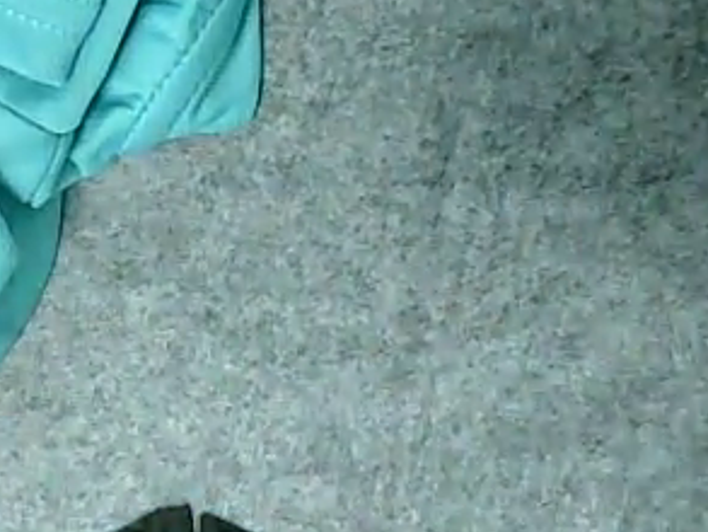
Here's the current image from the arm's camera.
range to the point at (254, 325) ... 9 in
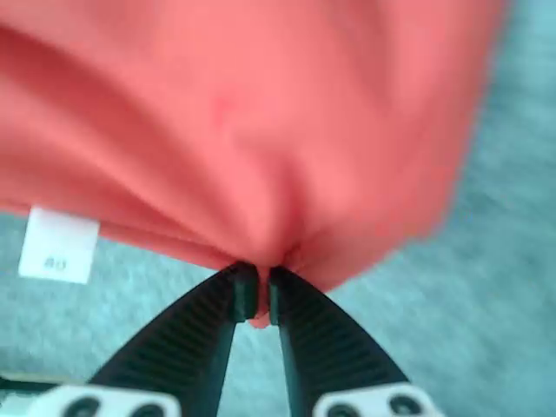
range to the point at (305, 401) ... 3 in
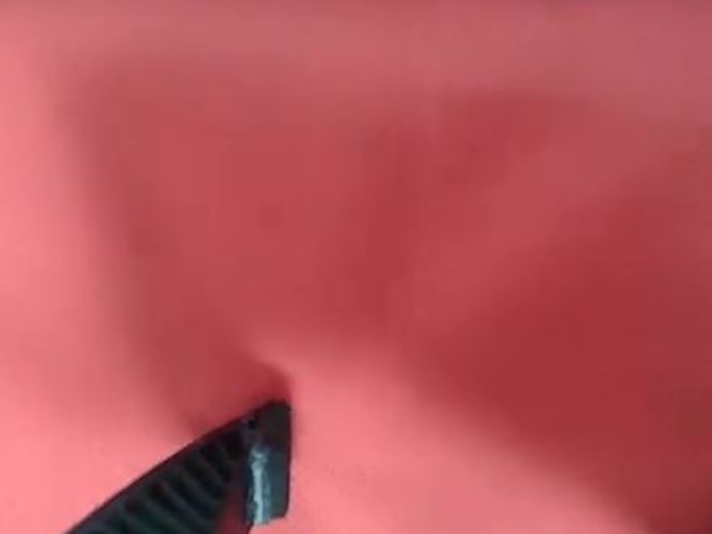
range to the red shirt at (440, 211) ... 4 in
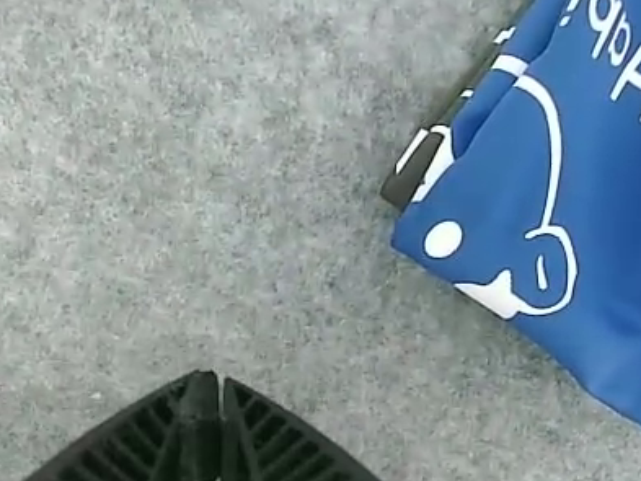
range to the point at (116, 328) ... 9 in
